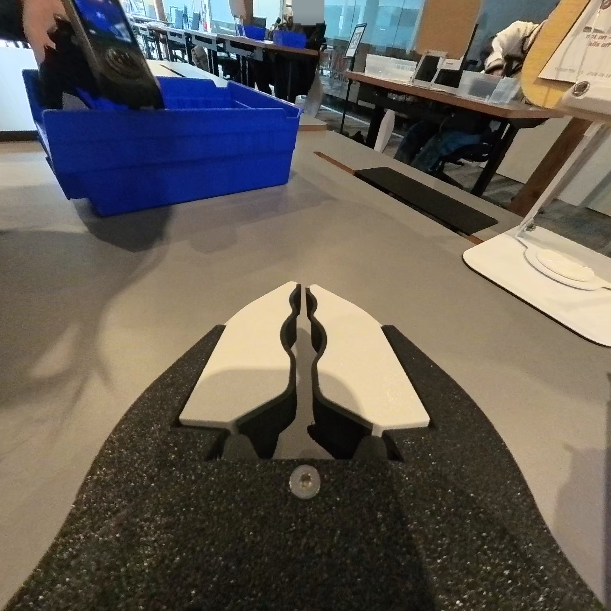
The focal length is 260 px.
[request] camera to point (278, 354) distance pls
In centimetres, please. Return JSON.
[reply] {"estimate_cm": 8}
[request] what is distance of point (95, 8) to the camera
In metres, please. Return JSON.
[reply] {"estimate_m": 0.20}
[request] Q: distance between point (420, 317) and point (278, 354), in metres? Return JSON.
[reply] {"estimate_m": 0.20}
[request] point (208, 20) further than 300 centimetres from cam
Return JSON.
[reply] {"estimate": true}
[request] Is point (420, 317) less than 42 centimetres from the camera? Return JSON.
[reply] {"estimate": true}
